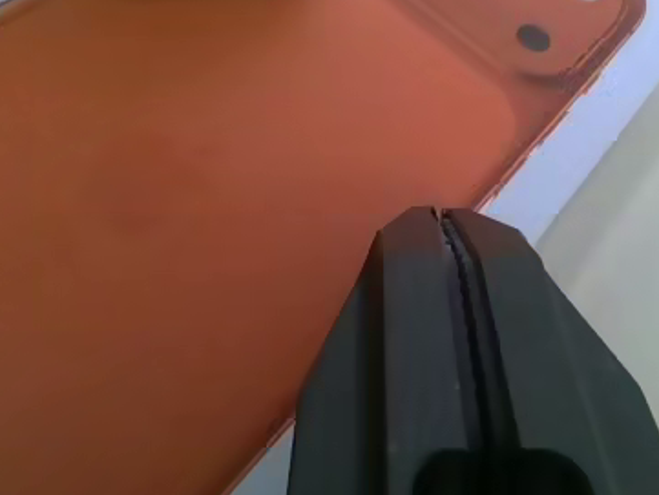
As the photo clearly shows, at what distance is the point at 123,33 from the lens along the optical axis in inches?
4.61

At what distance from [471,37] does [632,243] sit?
2.15 inches

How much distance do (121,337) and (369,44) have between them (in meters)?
0.065

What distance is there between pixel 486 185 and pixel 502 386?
58 mm

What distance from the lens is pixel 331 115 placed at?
116 mm

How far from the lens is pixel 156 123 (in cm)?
11.1

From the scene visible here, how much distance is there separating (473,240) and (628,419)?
1.00 inches

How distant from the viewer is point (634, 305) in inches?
5.47

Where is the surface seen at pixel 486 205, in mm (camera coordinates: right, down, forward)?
(25, -7, 114)

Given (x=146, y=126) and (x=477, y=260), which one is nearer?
(x=477, y=260)

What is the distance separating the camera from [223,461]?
89 mm

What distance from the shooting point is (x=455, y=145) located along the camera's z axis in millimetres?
118

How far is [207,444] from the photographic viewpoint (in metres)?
0.089

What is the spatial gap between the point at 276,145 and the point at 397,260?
4.3 centimetres

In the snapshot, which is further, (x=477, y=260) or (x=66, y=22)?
(x=66, y=22)

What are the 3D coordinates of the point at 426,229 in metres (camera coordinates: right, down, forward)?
(0.011, -0.002, 0.082)

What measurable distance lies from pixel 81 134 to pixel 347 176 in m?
0.040

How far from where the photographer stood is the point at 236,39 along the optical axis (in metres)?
0.121

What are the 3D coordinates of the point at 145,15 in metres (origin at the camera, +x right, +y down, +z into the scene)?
(-0.031, -0.039, 0.119)

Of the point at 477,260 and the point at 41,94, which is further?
the point at 41,94

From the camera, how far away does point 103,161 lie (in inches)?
4.20
